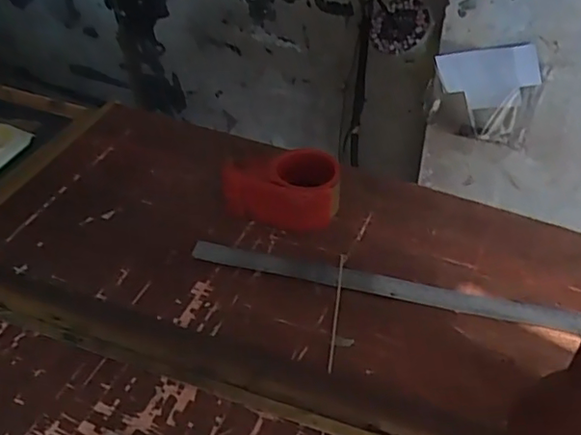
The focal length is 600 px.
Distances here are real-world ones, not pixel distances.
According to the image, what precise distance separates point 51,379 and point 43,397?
20 millimetres

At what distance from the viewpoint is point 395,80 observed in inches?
43.45

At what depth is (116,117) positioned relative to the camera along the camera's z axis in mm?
886

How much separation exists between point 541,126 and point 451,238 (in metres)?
0.289

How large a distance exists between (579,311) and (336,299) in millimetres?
248

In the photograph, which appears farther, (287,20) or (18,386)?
(287,20)

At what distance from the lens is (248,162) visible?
2.386 feet

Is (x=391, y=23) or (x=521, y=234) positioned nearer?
(x=521, y=234)

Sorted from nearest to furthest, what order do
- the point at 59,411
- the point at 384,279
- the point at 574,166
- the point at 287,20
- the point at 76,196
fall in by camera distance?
the point at 59,411 → the point at 384,279 → the point at 76,196 → the point at 574,166 → the point at 287,20

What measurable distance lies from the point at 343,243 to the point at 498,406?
24.4cm

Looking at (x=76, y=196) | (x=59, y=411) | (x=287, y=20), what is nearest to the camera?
(x=59, y=411)

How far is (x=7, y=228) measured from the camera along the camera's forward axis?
744 millimetres

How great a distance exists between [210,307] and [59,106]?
1.749 feet

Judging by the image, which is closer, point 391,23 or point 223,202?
point 223,202

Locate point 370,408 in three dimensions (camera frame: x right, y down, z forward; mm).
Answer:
(72, 172, 539)

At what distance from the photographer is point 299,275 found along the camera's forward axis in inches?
25.73

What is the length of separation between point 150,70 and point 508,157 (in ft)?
3.325

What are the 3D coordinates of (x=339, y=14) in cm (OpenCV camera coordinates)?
(9.6, -39.5, 116.7)

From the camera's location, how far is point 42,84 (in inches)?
73.78

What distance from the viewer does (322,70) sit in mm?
1270

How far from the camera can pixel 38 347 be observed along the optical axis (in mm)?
607

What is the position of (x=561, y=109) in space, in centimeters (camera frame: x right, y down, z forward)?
(37.6, -15.0, 83.1)

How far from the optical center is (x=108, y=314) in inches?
24.71
